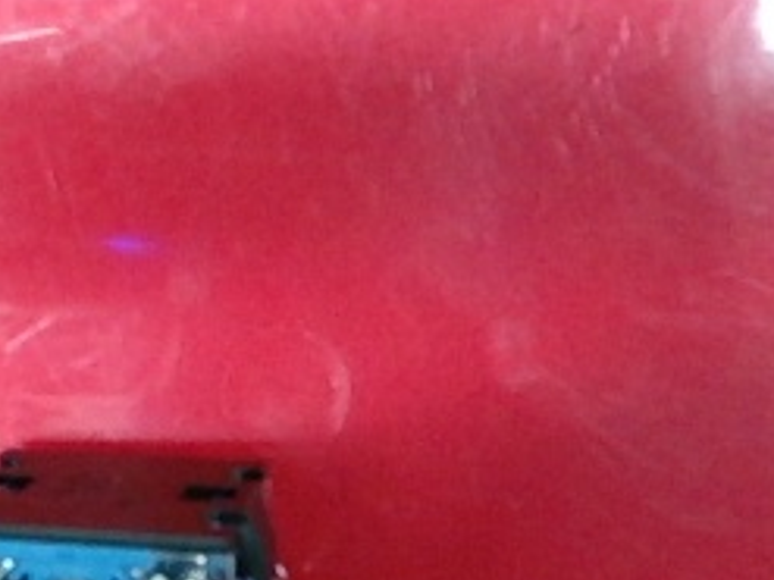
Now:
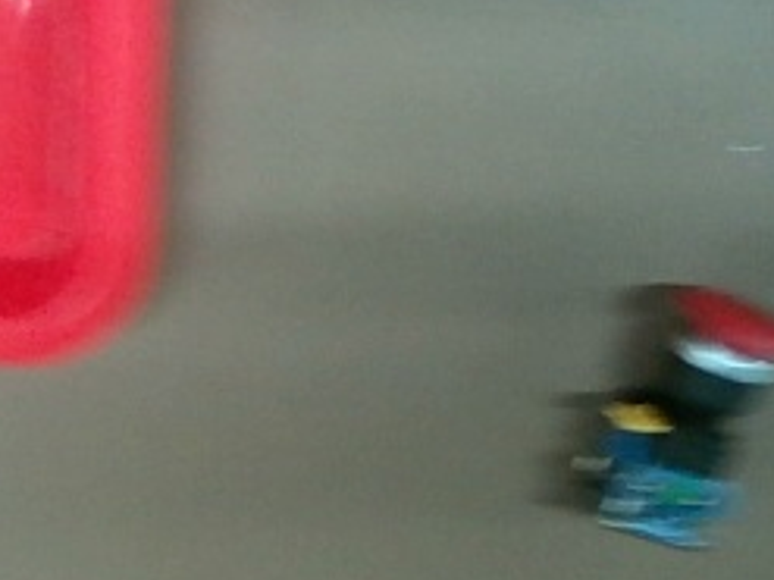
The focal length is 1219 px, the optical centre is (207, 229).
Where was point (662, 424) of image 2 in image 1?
out of view
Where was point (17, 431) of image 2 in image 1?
out of view
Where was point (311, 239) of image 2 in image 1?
out of view
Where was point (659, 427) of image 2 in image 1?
out of view
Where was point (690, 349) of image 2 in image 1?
out of view
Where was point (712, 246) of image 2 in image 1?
out of view
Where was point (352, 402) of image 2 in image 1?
out of view
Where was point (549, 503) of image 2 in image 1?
out of view
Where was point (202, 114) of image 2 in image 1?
out of view
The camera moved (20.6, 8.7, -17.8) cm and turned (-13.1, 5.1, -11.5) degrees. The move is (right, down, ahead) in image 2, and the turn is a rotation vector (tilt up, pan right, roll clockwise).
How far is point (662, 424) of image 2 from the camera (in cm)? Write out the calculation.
Same point in image 1: out of view, so can't triangulate
Depth by eye ≈ 37.6 cm
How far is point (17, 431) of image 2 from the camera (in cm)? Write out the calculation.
Same point in image 1: out of view, so can't triangulate
Depth by eye ≈ 38.9 cm
